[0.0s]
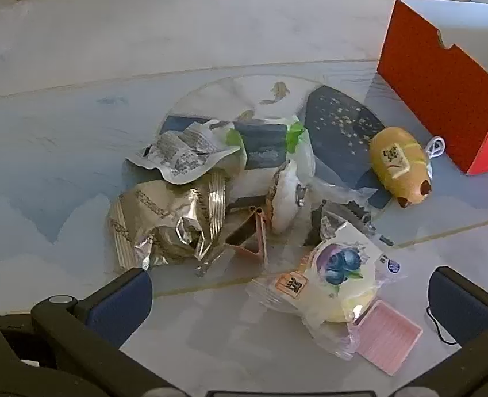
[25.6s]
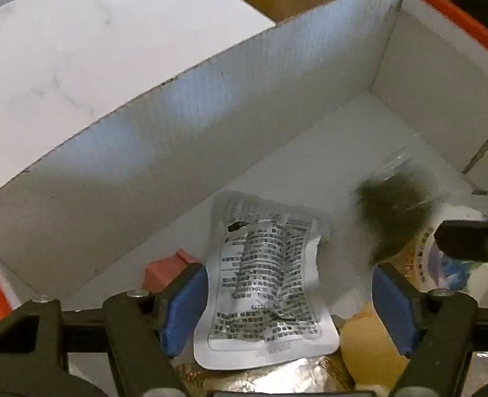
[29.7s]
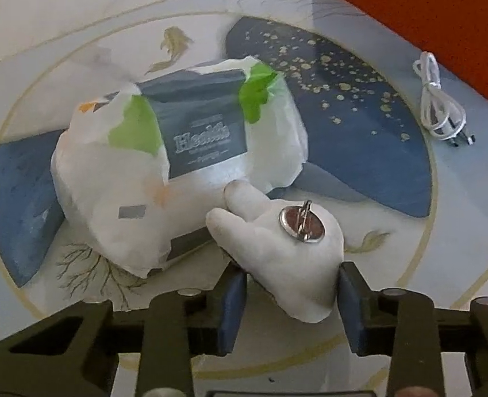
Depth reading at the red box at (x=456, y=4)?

9.3 in.

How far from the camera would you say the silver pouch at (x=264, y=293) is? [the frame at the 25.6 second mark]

8.3 in.

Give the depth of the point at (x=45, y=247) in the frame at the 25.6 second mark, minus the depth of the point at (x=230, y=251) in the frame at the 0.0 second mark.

-6.0 in.

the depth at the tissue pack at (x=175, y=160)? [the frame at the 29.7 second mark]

6.4 in.

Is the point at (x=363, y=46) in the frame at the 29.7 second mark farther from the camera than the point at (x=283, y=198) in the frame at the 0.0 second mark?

Nope.

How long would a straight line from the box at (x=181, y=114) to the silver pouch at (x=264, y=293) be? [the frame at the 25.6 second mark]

3.7 in.

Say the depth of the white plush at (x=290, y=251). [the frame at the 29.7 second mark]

5.5 in.

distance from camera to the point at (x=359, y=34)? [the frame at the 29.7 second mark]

11.4 in.

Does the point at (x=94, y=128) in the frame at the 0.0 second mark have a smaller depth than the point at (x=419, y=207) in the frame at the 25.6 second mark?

Nope.

